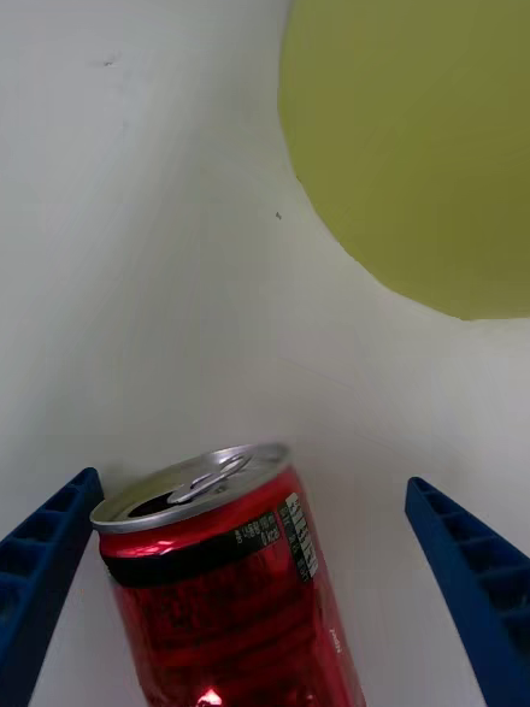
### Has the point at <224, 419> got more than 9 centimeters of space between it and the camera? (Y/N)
Y

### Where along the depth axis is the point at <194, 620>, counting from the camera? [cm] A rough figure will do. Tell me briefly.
Roughly 9 centimeters.

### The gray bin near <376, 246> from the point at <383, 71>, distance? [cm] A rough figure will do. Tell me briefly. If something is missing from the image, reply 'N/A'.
N/A

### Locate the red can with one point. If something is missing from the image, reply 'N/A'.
<229, 611>

